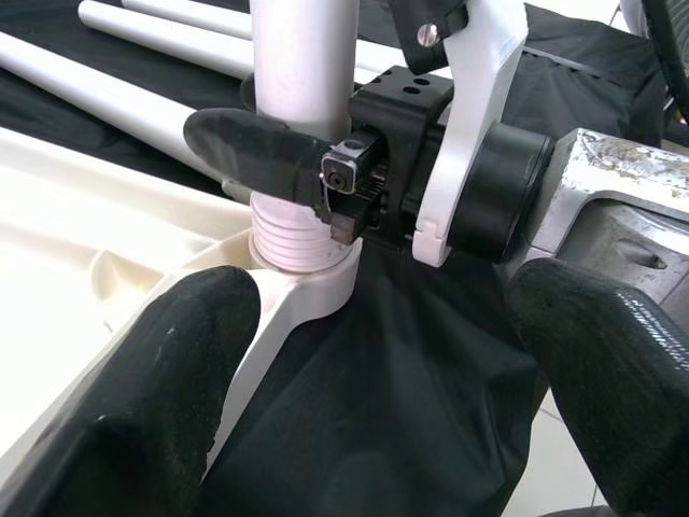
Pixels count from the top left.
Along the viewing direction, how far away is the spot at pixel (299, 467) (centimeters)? Estimated at 18.3 cm.
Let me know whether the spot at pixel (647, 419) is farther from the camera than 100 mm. nope
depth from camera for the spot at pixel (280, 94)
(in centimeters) I'd say 15.2 cm.
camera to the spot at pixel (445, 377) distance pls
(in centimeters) Depth: 21.0 cm.
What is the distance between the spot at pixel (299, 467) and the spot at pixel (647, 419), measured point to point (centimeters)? Best guess: 15.2 cm.
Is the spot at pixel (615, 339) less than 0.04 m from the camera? nope
